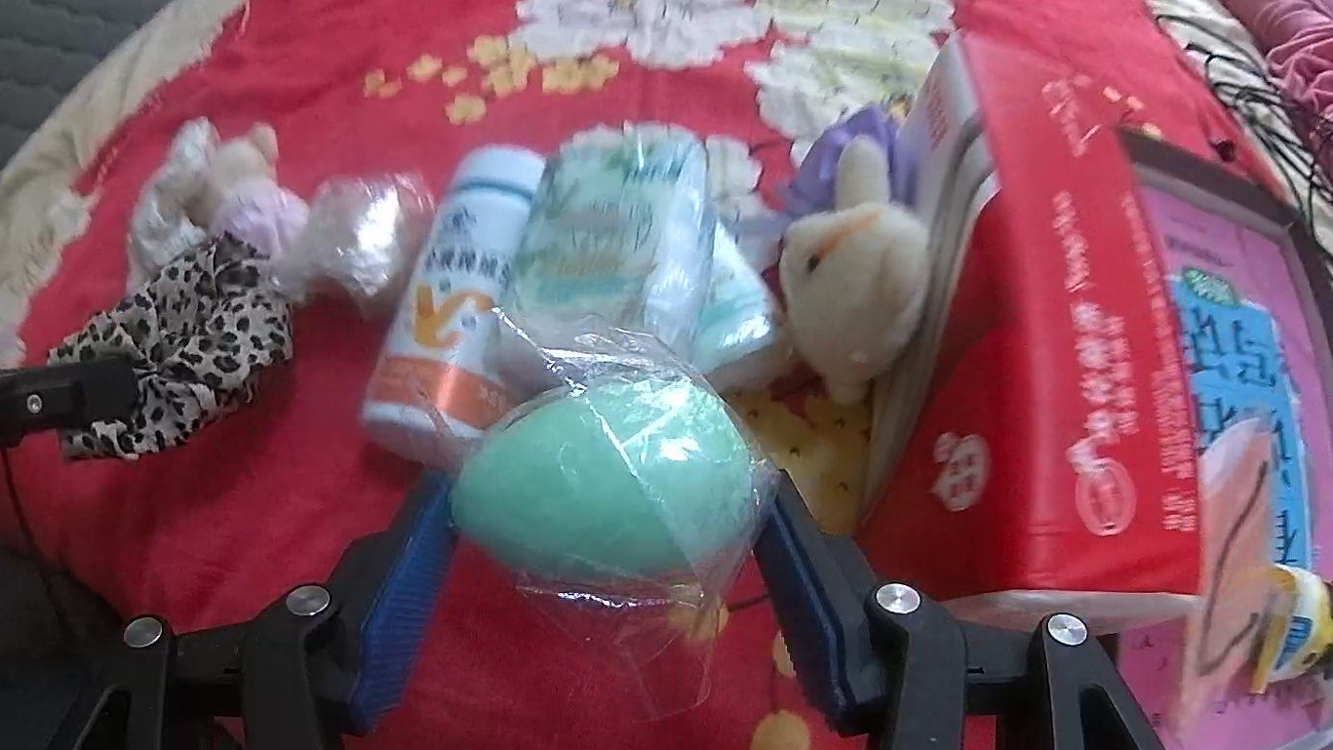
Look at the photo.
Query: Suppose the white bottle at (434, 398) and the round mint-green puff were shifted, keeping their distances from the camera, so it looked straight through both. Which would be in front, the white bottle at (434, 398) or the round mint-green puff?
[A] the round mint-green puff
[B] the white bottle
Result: A
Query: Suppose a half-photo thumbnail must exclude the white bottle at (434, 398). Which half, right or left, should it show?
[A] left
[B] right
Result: B
